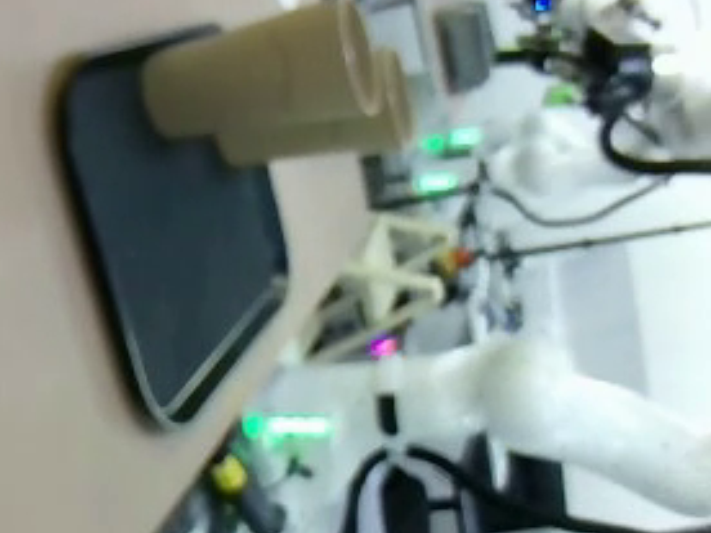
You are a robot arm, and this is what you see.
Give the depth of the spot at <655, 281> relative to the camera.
311.9 centimeters
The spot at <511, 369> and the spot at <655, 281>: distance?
218.4 centimeters
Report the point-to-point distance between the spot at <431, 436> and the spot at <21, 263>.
75.1 centimeters
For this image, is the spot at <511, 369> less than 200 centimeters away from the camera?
yes
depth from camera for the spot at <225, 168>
79.8 centimeters
